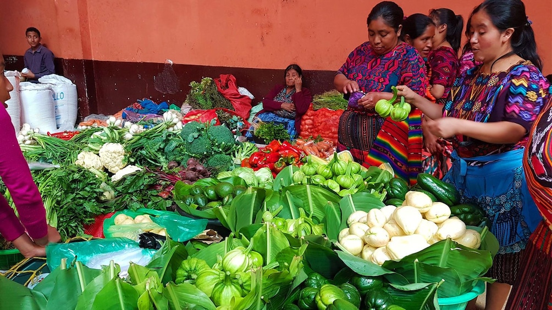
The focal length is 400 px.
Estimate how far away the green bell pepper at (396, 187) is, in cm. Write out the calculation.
Opposite edges: (398, 177), (398, 199)
Physical span: about 11.3 cm
Span in pixels = 199 - 177 = 22 px
Depth = focal length * physical span / span in pixels = 400 * 11.3 / 22 = 205.5 cm
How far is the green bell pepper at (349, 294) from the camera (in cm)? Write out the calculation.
Opposite edges: (342, 283), (359, 309)
Physical span: about 10.2 cm
Span in pixels = sqrt((359 - 342)^2 + (309 - 283)^2) = 31 px
Depth = focal length * physical span / span in pixels = 400 * 10.2 / 31 = 131.6 cm
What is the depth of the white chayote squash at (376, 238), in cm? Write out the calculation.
Opposite edges: (363, 237), (390, 237)
Physical span: about 10.3 cm
Span in pixels = 390 - 363 = 27 px
Depth = focal length * physical span / span in pixels = 400 * 10.3 / 27 = 152.6 cm
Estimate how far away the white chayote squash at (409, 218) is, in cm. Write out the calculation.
Opposite edges: (395, 209), (414, 232)
Physical span: about 12.0 cm
Span in pixels = sqrt((414 - 395)^2 + (232 - 209)^2) = 30 px
Depth = focal length * physical span / span in pixels = 400 * 12.0 / 30 = 160.0 cm
